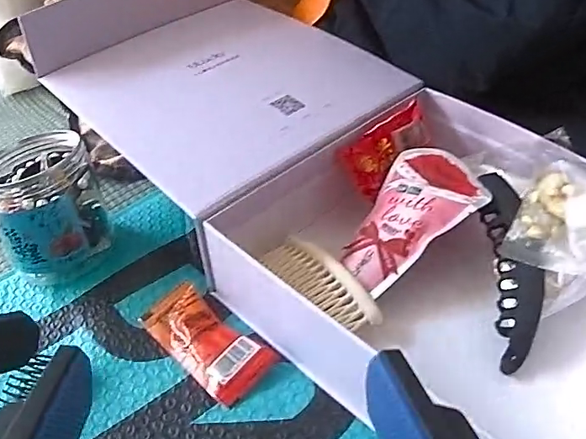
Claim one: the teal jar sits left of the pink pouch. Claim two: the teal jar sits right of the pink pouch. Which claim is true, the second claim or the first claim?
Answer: the first claim
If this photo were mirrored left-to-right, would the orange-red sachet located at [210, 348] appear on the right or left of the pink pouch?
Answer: right
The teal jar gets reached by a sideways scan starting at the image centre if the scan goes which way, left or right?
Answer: left
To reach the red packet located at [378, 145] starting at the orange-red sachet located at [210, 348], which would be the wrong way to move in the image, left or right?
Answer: left
